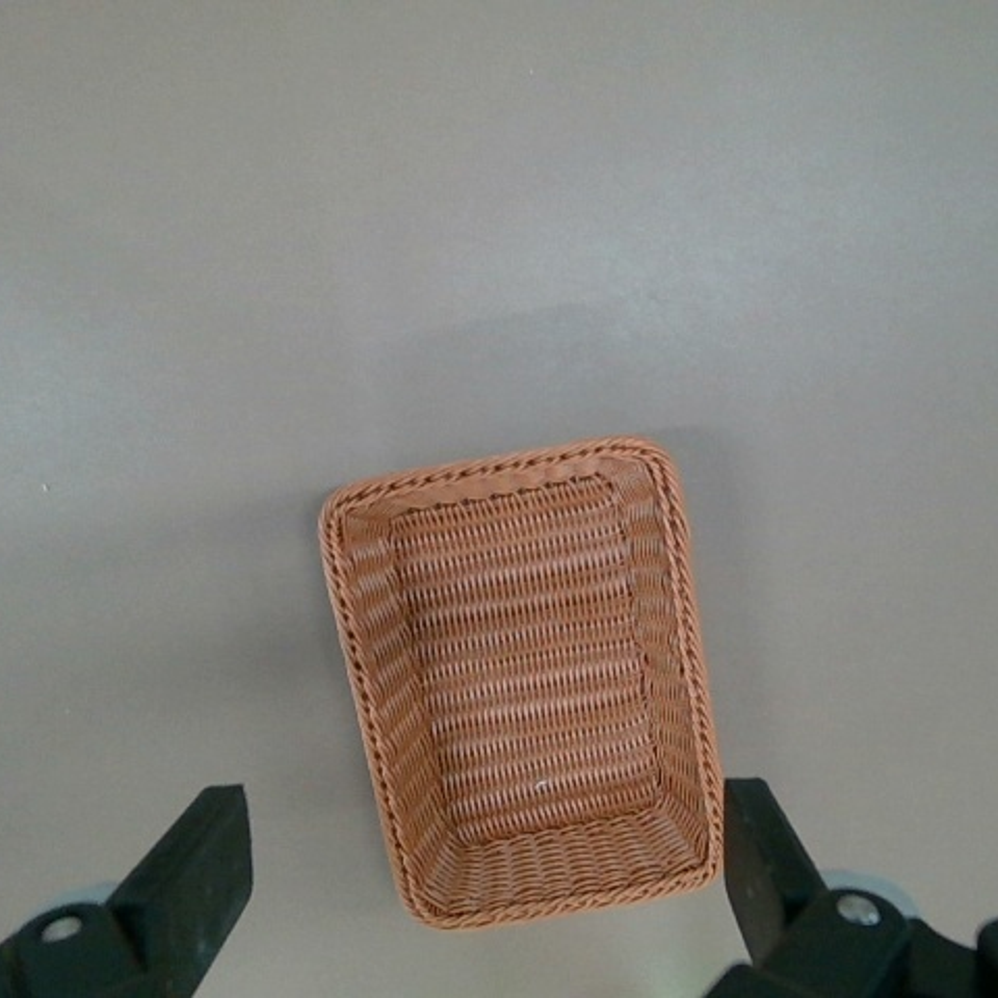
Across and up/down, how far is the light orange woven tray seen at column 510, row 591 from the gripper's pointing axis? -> Left: 0.8 centimeters / down: 5.7 centimeters
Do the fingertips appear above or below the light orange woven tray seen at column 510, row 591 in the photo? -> Below
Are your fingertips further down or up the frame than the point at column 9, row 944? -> Up
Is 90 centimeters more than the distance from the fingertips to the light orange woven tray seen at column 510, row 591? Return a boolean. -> True
